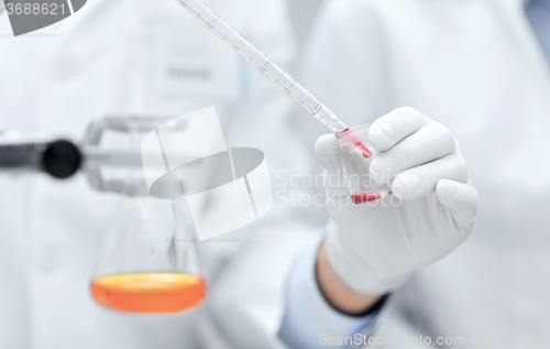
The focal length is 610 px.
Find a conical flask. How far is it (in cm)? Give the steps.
Pixel: (149, 255)
Opposite edges: (141, 168), (154, 313)
Span in pixels = √((154 - 141)² + (313 - 168)²) = 146 px
Actual span ≈ 9.7 cm
Distance from the camera = focal length · actual span / span in pixels = 610 · 9.7 / 146 = 40.5 cm
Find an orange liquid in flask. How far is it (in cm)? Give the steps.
Pixel: (150, 292)
Opposite edges: (91, 292), (206, 292)
Span in pixels = 206 - 91 = 115 px
Actual span ≈ 7.3 cm
Distance from the camera = focal length · actual span / span in pixels = 610 · 7.3 / 115 = 38.7 cm
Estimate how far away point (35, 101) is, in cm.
51.4
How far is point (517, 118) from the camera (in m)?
0.598
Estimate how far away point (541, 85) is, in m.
0.590
